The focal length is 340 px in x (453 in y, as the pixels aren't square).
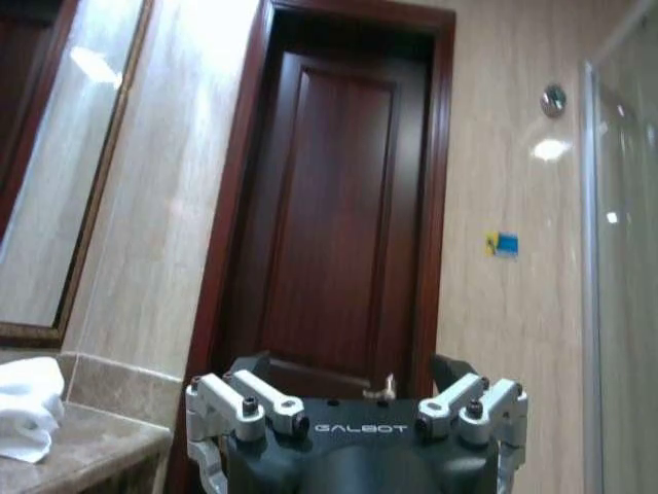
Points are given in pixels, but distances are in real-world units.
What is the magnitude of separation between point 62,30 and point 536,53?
1.910m

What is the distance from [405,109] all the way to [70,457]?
4.436ft

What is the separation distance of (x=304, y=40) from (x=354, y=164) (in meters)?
0.482

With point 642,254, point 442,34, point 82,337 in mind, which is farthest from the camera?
point 442,34

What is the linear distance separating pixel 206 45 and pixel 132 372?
3.194 ft

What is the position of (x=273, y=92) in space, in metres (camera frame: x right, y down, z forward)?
(-0.246, -0.509, 1.409)

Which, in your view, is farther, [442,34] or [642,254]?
[442,34]

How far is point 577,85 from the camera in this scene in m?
1.272

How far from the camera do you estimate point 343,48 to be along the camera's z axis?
144.4 centimetres

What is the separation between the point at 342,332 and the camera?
1219mm

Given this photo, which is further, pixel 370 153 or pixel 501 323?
pixel 370 153

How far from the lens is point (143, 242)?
1.200 meters

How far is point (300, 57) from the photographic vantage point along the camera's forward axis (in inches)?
56.77

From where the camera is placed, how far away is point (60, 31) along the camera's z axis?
4.434 feet

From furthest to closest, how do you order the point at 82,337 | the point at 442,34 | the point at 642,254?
the point at 442,34, the point at 82,337, the point at 642,254

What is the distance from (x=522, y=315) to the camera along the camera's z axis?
3.675 ft

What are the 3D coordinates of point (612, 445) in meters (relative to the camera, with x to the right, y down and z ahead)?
(0.822, 0.423, 0.968)

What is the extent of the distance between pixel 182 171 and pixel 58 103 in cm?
56.0

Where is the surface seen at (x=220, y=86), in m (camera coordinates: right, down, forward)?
(-0.442, -0.491, 1.314)

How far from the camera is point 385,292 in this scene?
1243 millimetres

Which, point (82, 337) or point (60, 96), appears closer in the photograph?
point (82, 337)

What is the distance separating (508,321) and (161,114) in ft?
4.583

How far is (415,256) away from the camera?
1.255 m
